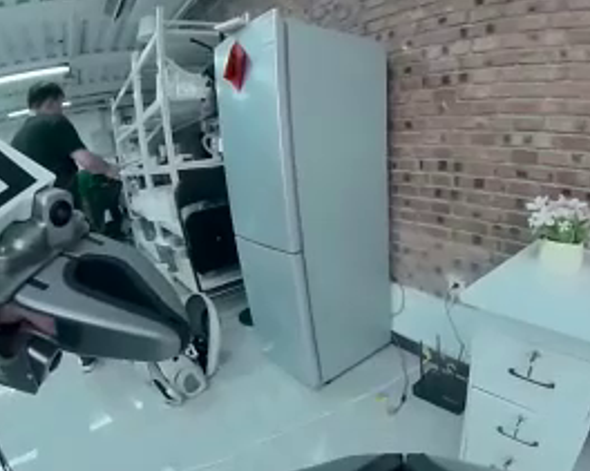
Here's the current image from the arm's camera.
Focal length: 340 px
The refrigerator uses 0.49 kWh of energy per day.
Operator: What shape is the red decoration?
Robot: A diamond
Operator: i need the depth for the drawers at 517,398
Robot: 637 millimeters
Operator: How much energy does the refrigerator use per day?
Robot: The refrigerator uses 0.49 kWh per day.
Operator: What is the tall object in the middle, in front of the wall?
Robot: It is a two-door refrigerator.
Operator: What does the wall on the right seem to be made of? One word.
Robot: Brick
